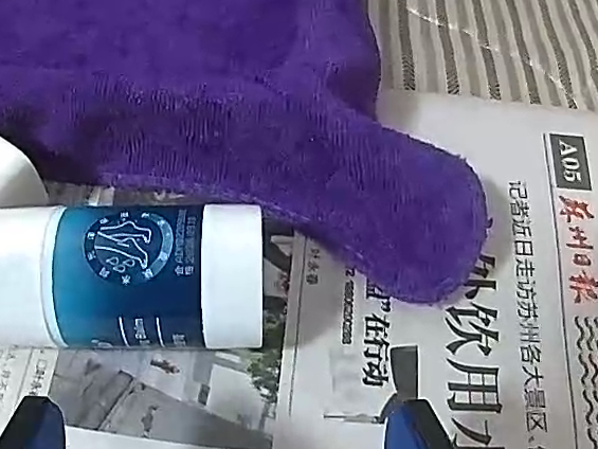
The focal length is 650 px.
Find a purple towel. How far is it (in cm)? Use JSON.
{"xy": [197, 56], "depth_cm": 22.1}
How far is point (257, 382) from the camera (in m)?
0.165
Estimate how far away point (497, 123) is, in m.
0.201
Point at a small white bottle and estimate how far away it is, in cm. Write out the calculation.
Pixel: (38, 275)
Edges: (109, 207), (109, 347)
Apparent span = 347 - 207 = 140 px
Actual span ≈ 3.4 cm
Distance from the camera = focal length · actual span / apparent span = 650 · 3.4 / 140 = 15.8 cm
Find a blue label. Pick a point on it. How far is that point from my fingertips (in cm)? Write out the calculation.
Where the fingertips would meet: at (230, 419), depth ≈ 12.9 cm
Blue label: at (126, 266), depth ≈ 14.6 cm
Forward = object depth - fingertip depth = 14.6 - 12.9 = 1.7 cm
Right of the fingertips ≈ -2.3 cm
Down from the fingertips ≈ -3.1 cm
Straight-line distance = √(forward² + right² + down²) = √(1.7² + (-2.3)² + (-3.1)²) = 4.2 cm
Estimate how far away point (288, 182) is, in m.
0.175
